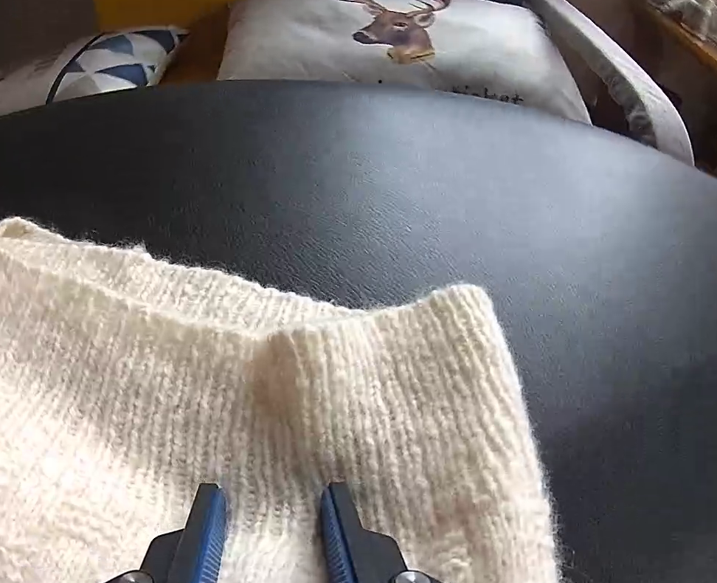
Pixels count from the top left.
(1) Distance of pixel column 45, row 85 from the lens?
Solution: It's about 48 cm away.
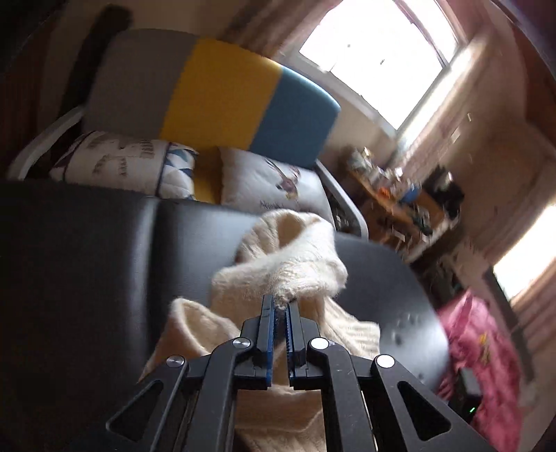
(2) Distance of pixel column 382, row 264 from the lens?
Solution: It's about 64 cm away.
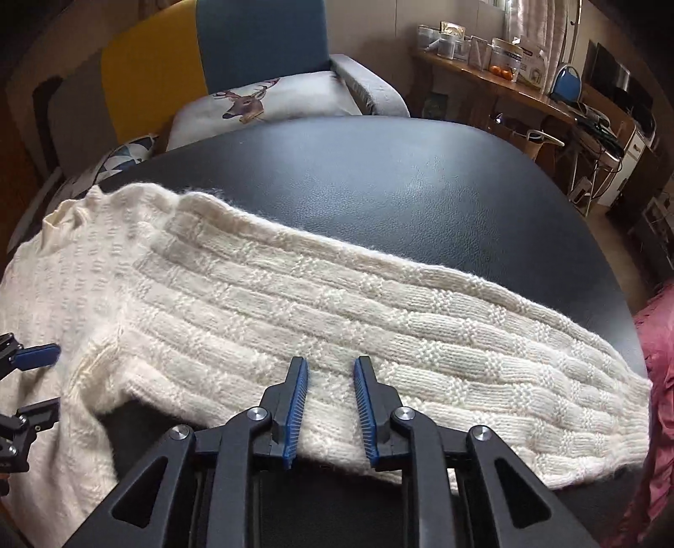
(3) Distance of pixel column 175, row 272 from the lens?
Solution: It's about 16 cm away.
